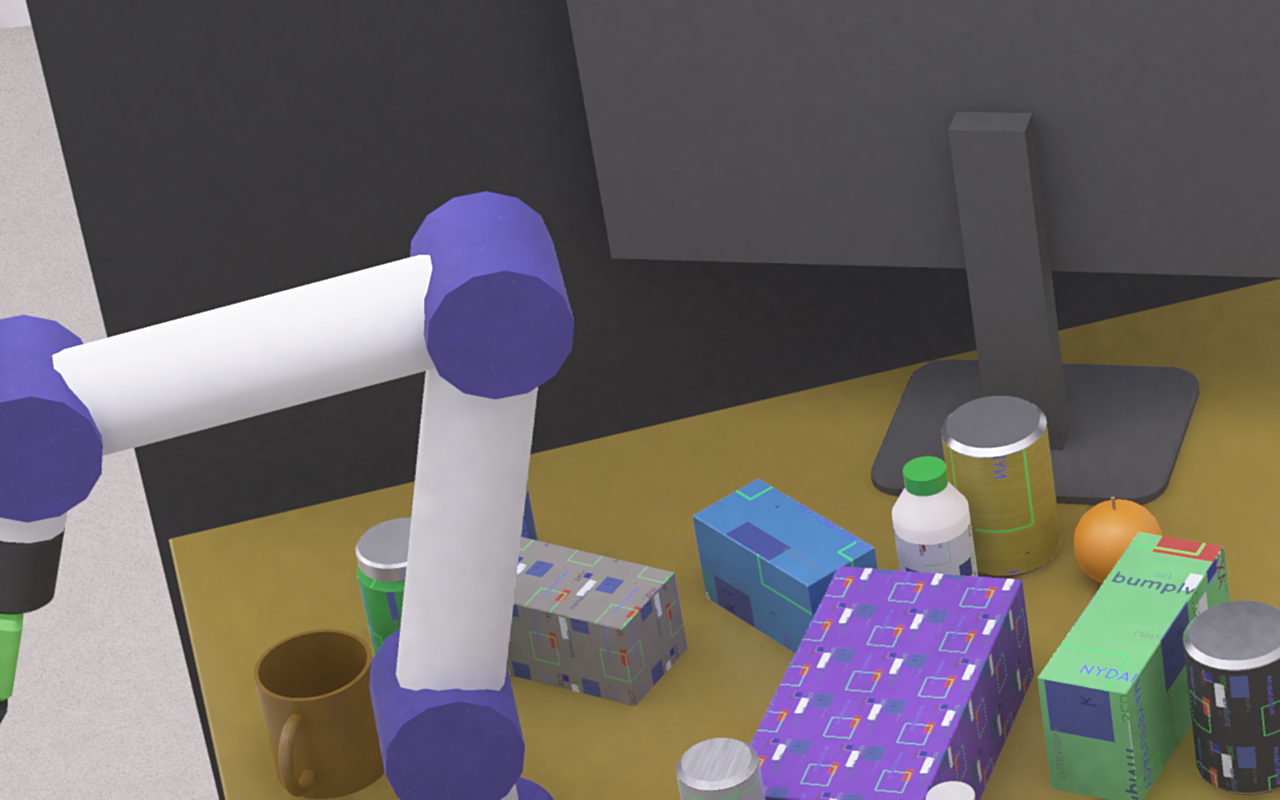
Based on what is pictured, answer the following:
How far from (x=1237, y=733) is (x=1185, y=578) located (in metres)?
0.132

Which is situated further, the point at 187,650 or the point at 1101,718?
the point at 187,650

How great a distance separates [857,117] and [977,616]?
0.405m

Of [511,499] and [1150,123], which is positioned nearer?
[511,499]

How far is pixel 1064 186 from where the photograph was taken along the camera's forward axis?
11.603 ft

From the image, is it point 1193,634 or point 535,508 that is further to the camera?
point 535,508

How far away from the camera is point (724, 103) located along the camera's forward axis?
11.739 ft

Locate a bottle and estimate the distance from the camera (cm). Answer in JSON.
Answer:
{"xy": [932, 522], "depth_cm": 345.3}

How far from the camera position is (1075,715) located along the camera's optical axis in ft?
10.735

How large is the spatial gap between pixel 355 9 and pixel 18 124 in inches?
106.12

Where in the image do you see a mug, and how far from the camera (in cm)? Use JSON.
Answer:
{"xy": [320, 713], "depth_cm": 338.9}

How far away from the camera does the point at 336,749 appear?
11.176 ft

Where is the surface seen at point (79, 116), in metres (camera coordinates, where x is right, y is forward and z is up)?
(-0.402, 3.583, 0.203)

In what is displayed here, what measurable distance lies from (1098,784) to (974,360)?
538 millimetres

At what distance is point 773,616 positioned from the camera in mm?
3490

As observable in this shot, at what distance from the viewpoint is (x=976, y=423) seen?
349.8 centimetres

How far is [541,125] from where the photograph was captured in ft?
12.010

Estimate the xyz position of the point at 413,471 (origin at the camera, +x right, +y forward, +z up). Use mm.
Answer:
(-172, 3793, -54)

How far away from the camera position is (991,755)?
3.339 meters
